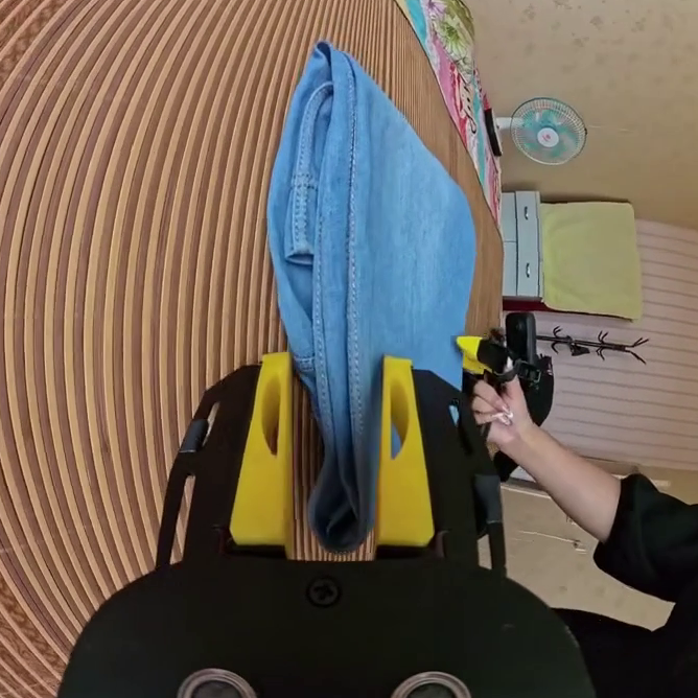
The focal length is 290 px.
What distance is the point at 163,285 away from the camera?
0.110 meters

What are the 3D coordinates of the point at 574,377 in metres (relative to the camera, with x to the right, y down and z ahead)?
(2.239, 0.258, 2.405)

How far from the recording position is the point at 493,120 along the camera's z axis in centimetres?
112.7

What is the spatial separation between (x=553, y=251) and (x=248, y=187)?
9.633ft

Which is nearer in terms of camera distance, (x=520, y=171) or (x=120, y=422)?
(x=120, y=422)

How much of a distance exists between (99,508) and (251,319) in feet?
0.399

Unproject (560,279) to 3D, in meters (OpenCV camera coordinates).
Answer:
(1.910, -0.643, 2.216)

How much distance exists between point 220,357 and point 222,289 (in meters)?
0.034

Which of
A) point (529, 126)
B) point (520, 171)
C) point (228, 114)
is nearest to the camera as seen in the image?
point (228, 114)

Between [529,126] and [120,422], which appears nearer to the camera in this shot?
[120,422]

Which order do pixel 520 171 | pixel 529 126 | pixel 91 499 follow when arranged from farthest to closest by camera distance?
pixel 520 171, pixel 529 126, pixel 91 499

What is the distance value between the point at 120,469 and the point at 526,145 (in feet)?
5.999

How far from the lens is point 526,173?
1.925m

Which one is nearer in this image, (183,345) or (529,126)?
(183,345)

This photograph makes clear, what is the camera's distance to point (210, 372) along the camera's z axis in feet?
0.443

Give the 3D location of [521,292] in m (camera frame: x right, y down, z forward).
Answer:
(1.494, -0.502, 2.267)

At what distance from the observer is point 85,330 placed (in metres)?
0.084

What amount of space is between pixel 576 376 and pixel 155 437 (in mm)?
3281

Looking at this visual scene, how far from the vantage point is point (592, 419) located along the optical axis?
2.331 meters

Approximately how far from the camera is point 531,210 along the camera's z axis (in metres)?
2.164

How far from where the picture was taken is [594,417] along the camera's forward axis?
232.6 cm

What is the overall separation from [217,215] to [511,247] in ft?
9.013

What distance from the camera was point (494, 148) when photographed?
1214mm
